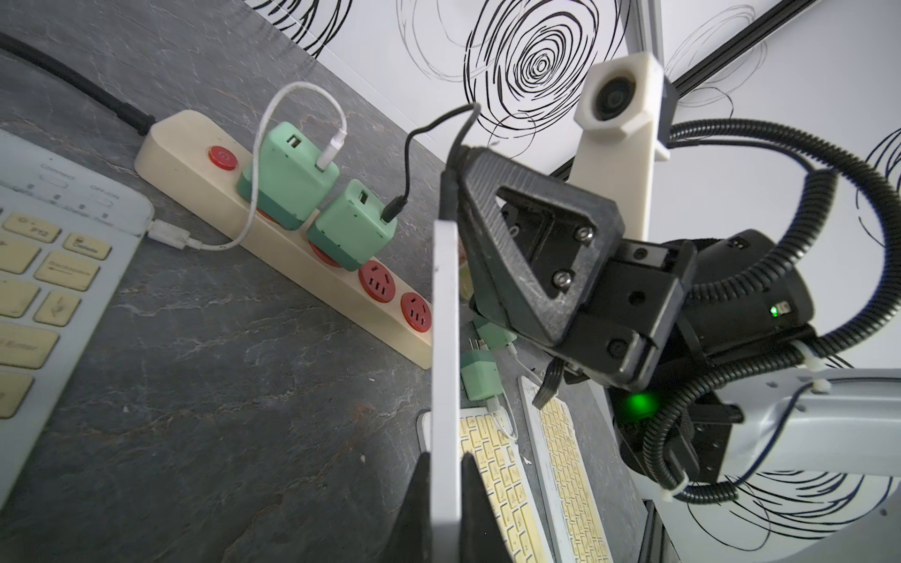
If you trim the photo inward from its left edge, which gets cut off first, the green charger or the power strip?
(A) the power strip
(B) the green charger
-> (A)
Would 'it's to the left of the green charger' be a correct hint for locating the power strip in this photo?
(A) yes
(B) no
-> (A)
